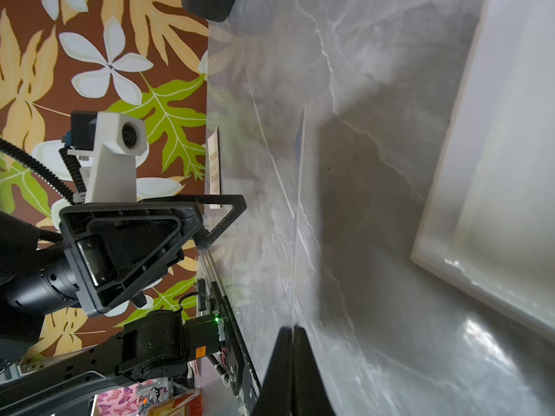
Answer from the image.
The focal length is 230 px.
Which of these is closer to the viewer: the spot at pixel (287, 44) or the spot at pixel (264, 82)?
spot at pixel (287, 44)
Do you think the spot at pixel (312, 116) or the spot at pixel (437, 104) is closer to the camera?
spot at pixel (437, 104)
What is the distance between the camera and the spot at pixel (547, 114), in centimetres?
6.4
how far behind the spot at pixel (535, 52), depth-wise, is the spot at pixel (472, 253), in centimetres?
2.1
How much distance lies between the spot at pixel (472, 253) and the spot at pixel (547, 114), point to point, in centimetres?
4.8
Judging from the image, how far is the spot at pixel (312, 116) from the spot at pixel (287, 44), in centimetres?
7.7
